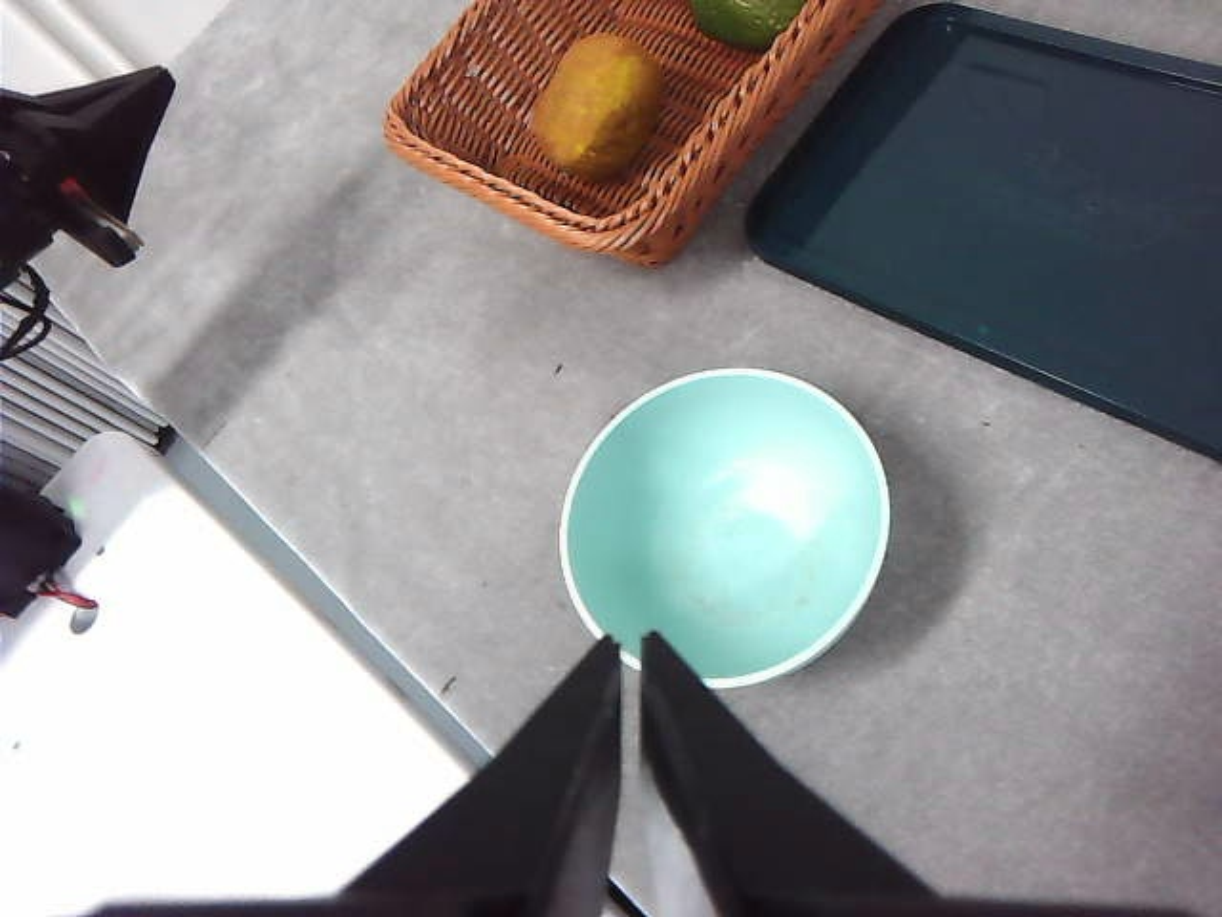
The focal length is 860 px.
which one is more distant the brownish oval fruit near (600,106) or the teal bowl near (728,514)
It would be the brownish oval fruit.
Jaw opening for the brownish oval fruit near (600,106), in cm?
About 5.8 centimeters across.
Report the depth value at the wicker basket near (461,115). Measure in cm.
Somewhere near 47.8 centimeters.
